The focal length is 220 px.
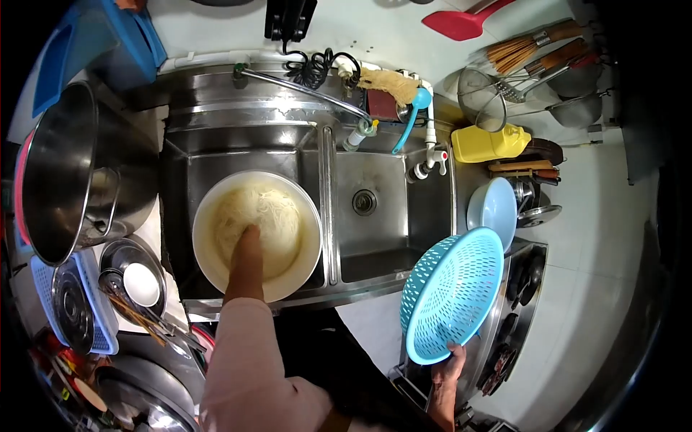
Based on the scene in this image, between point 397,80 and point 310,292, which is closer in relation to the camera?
point 397,80

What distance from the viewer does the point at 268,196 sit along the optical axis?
62.6 centimetres

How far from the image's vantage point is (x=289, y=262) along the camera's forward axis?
2.030 feet

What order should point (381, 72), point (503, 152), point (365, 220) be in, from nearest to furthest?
point (381, 72)
point (503, 152)
point (365, 220)

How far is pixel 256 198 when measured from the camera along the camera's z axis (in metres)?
0.607

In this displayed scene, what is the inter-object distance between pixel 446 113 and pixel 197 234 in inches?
36.45

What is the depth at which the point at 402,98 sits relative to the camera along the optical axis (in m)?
0.460

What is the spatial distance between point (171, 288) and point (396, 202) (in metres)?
0.939

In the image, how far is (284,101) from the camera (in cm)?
52.9

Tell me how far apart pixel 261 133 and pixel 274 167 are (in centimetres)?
14.2

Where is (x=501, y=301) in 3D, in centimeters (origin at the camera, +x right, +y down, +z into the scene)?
(102.6, 52.2, 102.0)

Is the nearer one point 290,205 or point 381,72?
point 381,72

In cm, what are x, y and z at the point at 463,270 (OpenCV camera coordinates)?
(31.9, 13.3, 48.4)

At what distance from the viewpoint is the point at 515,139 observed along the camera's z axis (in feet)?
1.593

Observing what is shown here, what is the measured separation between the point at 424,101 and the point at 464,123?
35.6 centimetres

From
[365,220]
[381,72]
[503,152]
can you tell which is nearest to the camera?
[381,72]

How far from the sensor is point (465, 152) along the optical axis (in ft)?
2.273

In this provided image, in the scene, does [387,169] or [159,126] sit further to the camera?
[387,169]

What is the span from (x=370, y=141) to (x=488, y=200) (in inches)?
24.35

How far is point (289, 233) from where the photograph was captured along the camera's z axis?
626 millimetres

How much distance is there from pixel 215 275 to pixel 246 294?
0.197 metres

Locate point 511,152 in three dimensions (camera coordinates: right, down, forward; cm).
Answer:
(58.7, -22.1, 55.1)

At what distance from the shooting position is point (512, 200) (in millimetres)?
763
